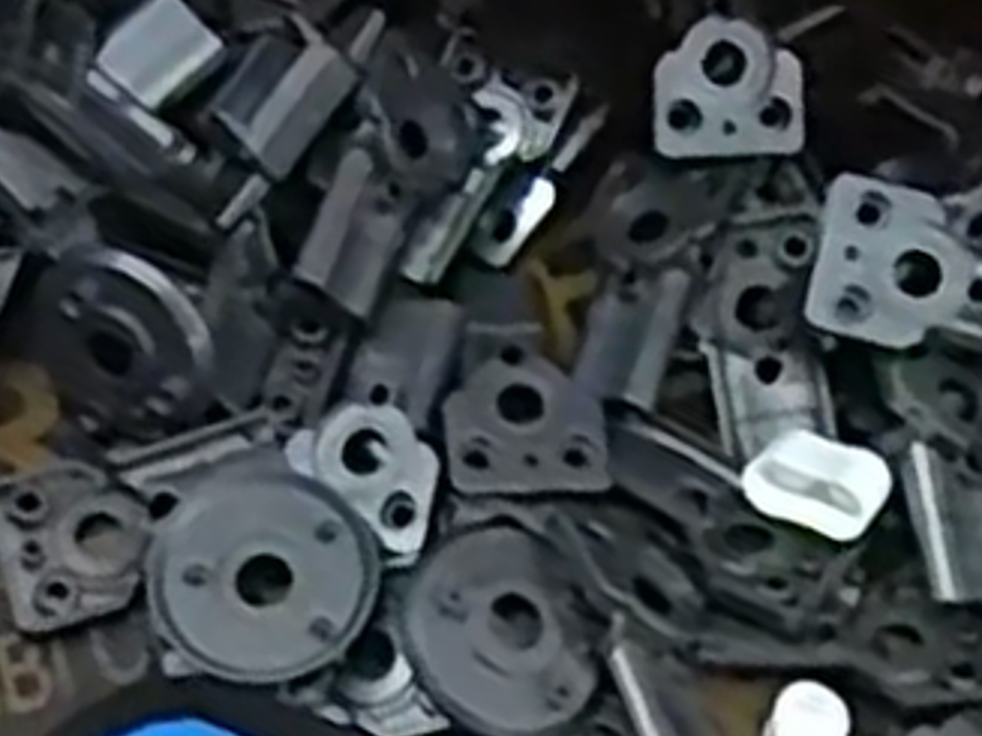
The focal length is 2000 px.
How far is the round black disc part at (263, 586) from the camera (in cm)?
38.5
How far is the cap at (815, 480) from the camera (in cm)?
40.6
